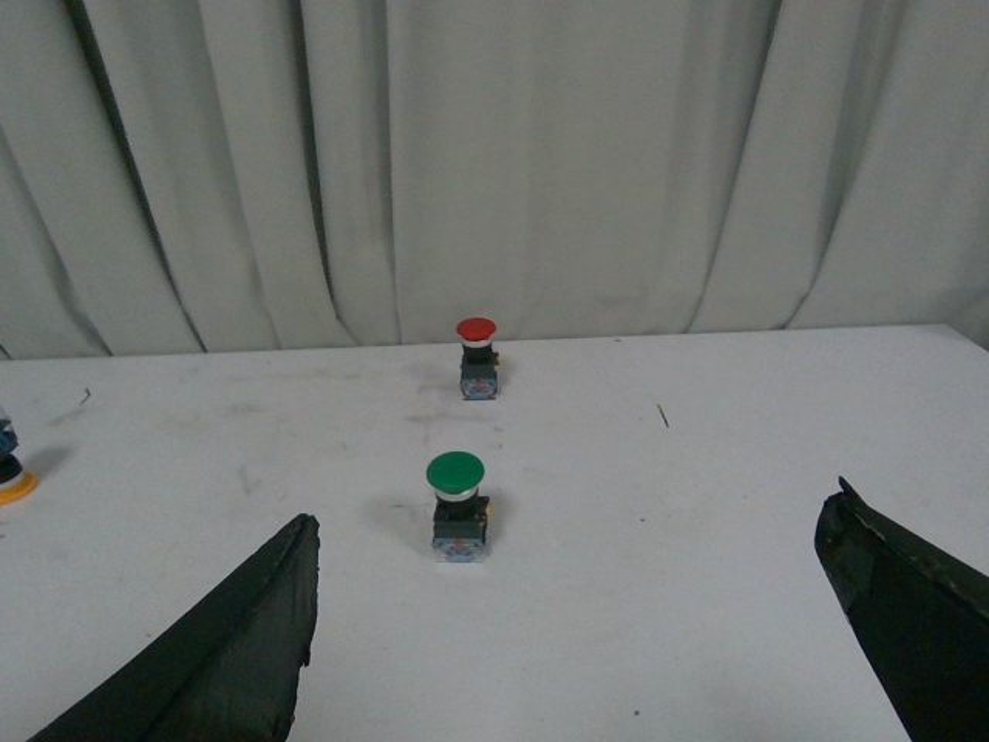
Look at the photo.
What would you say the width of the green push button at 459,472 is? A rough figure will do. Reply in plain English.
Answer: I'd estimate 0.04 metres.
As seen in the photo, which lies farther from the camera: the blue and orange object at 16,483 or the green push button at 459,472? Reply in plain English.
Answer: The more distant is the blue and orange object.
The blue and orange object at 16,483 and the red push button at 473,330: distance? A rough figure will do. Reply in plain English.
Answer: Looks like 0.41 metres.
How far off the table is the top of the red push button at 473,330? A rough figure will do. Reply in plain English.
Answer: It reaches 0.07 metres.
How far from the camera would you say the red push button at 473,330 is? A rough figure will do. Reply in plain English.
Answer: Roughly 0.58 metres from the viewpoint.
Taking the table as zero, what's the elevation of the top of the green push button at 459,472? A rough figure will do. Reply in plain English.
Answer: Its top is 0.08 metres up.
